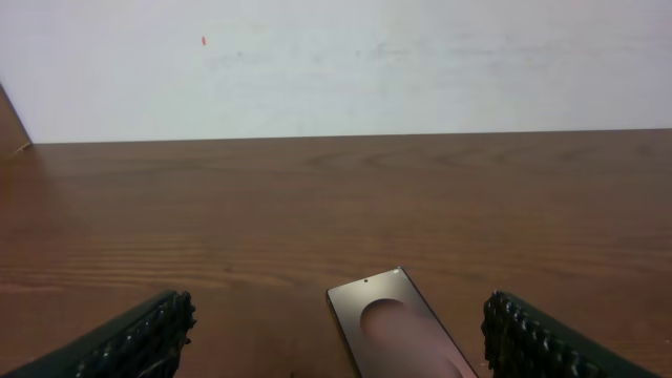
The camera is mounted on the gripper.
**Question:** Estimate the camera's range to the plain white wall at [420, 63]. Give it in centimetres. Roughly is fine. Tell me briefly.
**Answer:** 55 cm from the camera.

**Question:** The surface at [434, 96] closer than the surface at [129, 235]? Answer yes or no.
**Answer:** no

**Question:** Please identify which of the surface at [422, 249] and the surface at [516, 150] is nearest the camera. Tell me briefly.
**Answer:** The surface at [422, 249], by the look of it.

